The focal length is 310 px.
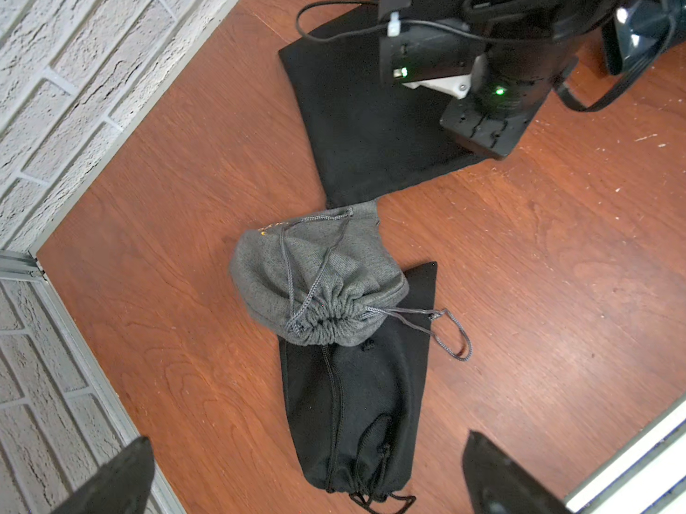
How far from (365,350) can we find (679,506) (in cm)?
31.1

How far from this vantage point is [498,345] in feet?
1.160

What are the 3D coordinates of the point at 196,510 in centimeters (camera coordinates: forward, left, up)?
(37.7, 19.0, -30.5)

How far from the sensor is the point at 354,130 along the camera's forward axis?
16.09 inches

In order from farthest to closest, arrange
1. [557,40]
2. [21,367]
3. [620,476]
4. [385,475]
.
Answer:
[21,367], [620,476], [385,475], [557,40]

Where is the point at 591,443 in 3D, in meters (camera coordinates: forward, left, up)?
(0.329, -0.241, -0.171)

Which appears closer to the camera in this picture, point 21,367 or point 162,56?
point 21,367

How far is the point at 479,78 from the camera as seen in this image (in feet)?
0.877

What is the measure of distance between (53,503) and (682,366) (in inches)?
26.40

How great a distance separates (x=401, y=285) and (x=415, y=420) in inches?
4.92

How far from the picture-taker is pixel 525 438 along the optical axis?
337mm

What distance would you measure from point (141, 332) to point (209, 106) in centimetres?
33.3

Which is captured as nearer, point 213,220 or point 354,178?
point 354,178

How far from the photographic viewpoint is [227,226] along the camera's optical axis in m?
0.429

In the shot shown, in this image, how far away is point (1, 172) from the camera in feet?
1.341

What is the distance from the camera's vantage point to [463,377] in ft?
1.160

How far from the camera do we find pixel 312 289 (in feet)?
1.029

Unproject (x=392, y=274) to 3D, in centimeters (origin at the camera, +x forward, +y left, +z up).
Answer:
(32.8, -4.9, -1.7)

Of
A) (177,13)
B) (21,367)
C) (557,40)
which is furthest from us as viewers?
(177,13)

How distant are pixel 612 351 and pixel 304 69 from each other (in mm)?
471

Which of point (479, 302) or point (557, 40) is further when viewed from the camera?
point (479, 302)

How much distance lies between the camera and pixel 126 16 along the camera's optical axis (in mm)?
419

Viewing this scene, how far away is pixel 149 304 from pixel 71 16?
0.363 meters
